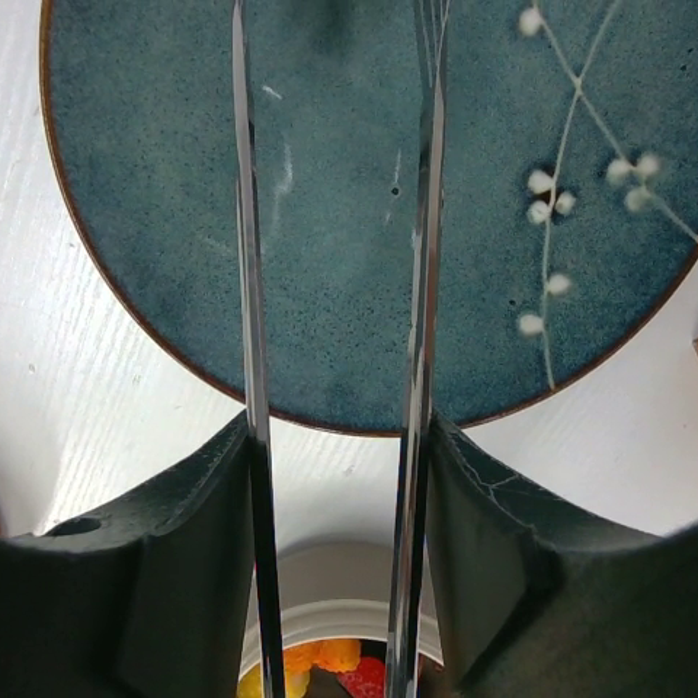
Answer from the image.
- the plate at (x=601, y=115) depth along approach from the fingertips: 0.09 metres.
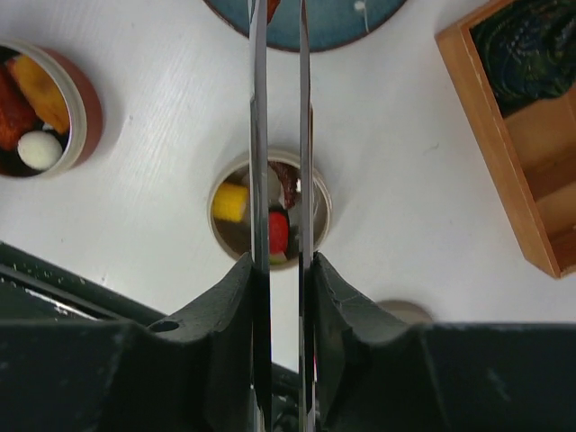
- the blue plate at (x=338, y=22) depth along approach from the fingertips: 0.23 metres.
